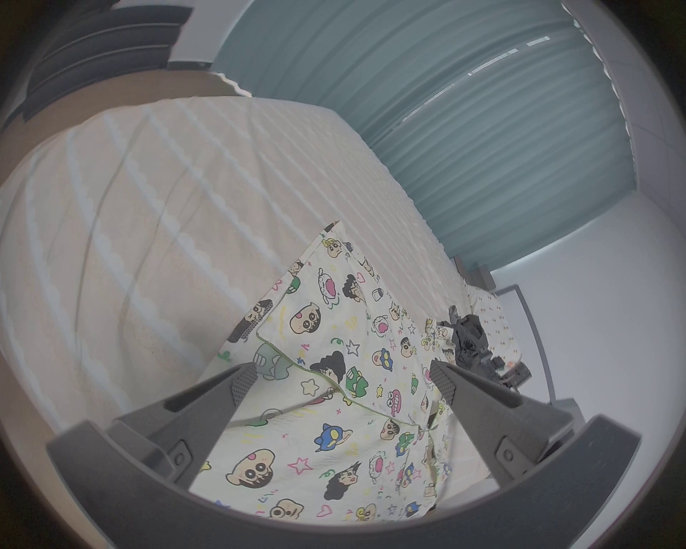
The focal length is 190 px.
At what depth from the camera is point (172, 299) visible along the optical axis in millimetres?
139

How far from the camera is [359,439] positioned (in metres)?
0.201

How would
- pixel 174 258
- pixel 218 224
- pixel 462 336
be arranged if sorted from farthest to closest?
pixel 462 336
pixel 218 224
pixel 174 258

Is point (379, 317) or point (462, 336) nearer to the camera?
point (379, 317)

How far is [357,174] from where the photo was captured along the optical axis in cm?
61.6

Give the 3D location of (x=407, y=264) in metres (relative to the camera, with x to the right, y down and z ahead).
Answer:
(0.215, -0.030, 0.586)

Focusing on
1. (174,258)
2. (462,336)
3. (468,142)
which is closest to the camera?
(174,258)

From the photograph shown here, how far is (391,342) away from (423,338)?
17.2cm

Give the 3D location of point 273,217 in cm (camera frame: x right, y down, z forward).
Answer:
(-10.6, -8.8, 27.3)

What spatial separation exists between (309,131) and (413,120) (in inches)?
38.17

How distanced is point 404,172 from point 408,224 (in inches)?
29.26

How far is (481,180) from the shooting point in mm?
1121

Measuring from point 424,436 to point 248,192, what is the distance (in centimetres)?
58.2

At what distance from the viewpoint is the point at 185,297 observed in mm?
149

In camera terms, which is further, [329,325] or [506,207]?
[506,207]

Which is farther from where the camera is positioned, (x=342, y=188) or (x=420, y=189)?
(x=420, y=189)

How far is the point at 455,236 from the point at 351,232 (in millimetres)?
1507

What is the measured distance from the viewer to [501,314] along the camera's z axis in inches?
46.83

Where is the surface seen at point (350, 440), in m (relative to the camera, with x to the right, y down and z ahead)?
(0.012, 0.220, 0.192)

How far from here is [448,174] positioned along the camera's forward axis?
118.0 cm

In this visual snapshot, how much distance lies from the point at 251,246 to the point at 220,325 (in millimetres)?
110

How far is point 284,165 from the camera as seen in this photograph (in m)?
0.350

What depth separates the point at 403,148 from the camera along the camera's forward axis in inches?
45.49
